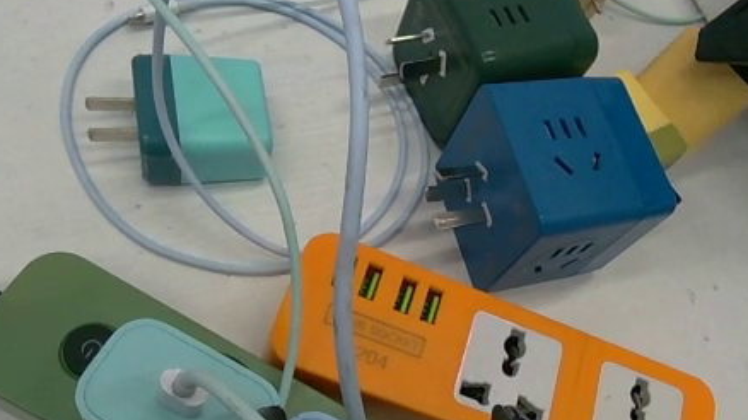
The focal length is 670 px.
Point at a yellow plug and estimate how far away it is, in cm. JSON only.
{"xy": [699, 96], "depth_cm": 27.7}
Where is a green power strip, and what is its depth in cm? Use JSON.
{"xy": [28, 352], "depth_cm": 18.2}
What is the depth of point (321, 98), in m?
0.277
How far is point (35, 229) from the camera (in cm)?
22.3
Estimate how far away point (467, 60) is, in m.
0.240
